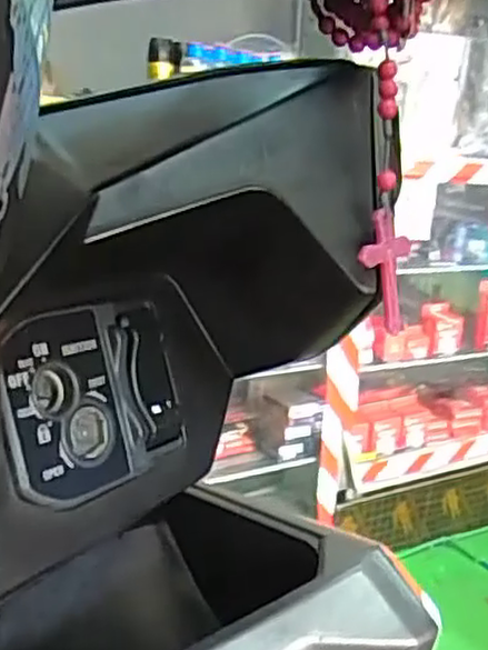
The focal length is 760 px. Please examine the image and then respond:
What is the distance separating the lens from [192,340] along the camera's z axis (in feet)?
0.931

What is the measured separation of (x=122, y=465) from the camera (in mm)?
238

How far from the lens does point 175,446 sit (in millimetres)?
260

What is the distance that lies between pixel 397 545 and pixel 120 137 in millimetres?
1929

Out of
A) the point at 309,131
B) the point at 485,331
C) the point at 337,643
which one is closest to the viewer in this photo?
the point at 309,131

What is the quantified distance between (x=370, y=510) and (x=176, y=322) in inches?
66.27

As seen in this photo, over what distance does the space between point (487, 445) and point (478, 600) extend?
1.535 ft

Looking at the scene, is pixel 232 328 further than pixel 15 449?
Yes

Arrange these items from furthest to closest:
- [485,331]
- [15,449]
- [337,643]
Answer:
[485,331]
[337,643]
[15,449]

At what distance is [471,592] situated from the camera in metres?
1.769

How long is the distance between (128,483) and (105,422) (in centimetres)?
2.1

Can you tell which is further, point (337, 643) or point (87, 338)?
point (337, 643)

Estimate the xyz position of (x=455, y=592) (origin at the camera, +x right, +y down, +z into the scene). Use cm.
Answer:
(50.0, 63.5, 177.1)

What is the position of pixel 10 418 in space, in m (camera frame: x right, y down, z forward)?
(-0.062, 0.025, 0.211)

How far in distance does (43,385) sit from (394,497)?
5.787 ft

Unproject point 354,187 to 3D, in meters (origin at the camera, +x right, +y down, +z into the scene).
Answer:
(0.034, -0.042, 0.232)

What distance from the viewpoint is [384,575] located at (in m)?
0.288

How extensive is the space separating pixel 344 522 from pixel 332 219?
1717 mm

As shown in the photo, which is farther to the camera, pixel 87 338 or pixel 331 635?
pixel 331 635

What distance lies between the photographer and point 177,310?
0.277 meters

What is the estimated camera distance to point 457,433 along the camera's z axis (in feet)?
6.566

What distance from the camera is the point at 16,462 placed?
8.27 inches

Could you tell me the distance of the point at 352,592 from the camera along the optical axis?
0.907ft
